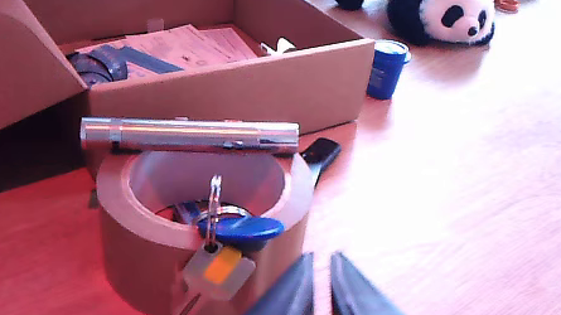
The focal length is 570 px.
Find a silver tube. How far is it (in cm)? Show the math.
Position in the image: (130, 134)
Opposite edges: (79, 132), (298, 138)
Size in pixels = √((298 - 79)² + (138 - 132)²) = 219 px
True size ≈ 10.8 cm
Depth = focal length × true size / size in pixels = 570 × 10.8 / 219 = 28.1 cm
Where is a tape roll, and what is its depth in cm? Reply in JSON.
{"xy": [149, 247], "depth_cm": 24.4}
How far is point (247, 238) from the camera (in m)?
0.235
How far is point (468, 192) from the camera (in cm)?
38.7
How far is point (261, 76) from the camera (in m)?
0.362
